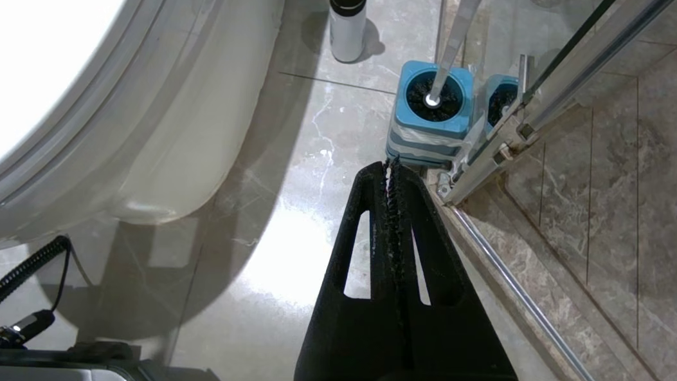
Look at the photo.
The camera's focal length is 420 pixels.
Measure the straight-line distance from the surface at (513, 126) to the surface at (179, 76).
Answer: Around 311 millimeters.
The surface at (483, 161): less than 1000 millimeters from camera? Reply YES or NO.
Answer: YES.
Find the distance between the surface at (513, 126) and the camera.
Answer: Around 389 millimeters.
For this photo, is the surface at (273, 367) or the surface at (483, 129) closer to the camera?
Answer: The surface at (483, 129).
